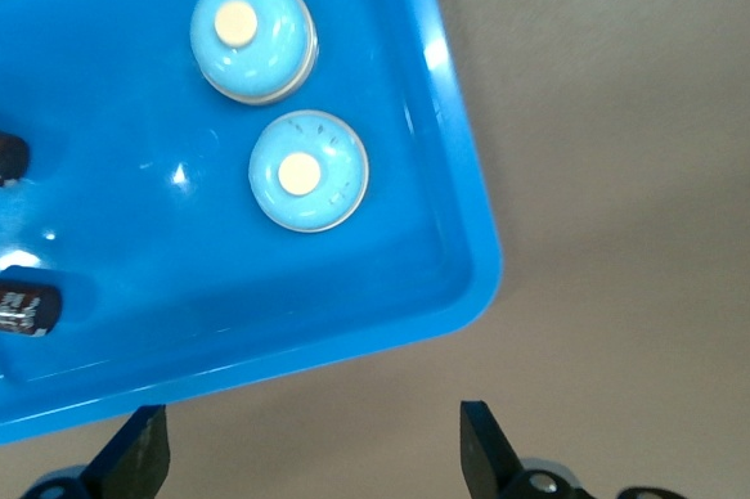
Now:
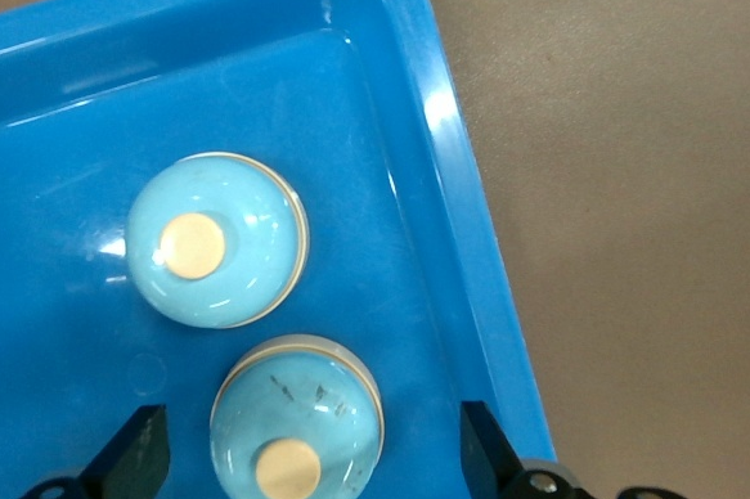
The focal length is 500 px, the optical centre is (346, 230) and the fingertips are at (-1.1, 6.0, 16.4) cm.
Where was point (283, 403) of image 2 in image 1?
[297, 134]
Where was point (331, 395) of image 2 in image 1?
[328, 131]
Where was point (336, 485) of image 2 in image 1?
[331, 189]
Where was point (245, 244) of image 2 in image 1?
[270, 31]
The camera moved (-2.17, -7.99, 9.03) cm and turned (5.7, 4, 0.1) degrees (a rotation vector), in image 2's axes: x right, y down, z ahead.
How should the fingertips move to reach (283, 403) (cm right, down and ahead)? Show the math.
Match in image 1: (297, 134)
Lens distortion: small
Corrected for the turn = (297, 134) rotated by (-5.7, -4, -0.1) degrees = (262, 184)
Disparity in y = 184 - 403 = -219 px
Pixels from centre = 184 - 230 = -46 px
Depth = (focal length × move down - pixels from centre × move ahead) / disparity = (500 × (-7.99) - (-46) × 9.03) / (-219) = (-3995 - (-415.38)) / (-219) = -3579.62 / (-219) = 16.3 cm
Right of the camera = (x - centre x) × depth / focal length = (283 - 346) × 16.3 / 500 = -2.1 cm
Down from the camera = (y - centre y) × depth / focal length = (403 - 230) × 16.3 / 500 = 5.6 cm
From the fingertips = (right, down, depth) - fingertips = (-2.1, 5.6, 16.3) - (-1.1, 6.0, 16.4) = (-1.0, -0.4, -0.1) cm
Between the fingers? yes
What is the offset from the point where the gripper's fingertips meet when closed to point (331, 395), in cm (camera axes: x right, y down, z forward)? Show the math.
Match in image 1: (328, 131)
Lens distortion: small
Corrected for the turn = (328, 131) rotated by (-5.7, -4, -0.1) degrees = (293, 182)
Disparity in y = 182 - 395 = -213 px
Pixels from centre = 182 - 230 = -48 px
Depth = (focal length × move down - pixels from centre × move ahead) / disparity = (500 × (-7.99) - (-48) × 9.03) / (-213) = (-3995 - (-433.44)) / (-213) = -3561.56 / (-213) = 16.7 cm
Right of the camera = (x - centre x) × depth / focal length = (331 - 346) × 16.7 / 500 = -0.5 cm
Down from the camera = (y - centre y) × depth / focal length = (395 - 230) × 16.7 / 500 = 5.5 cm
From the fingertips = (right, down, depth) - fingertips = (-0.5, 5.5, 16.7) - (-1.1, 6.0, 16.4) = (0.6, -0.5, 0.3) cm
Between the fingers? yes
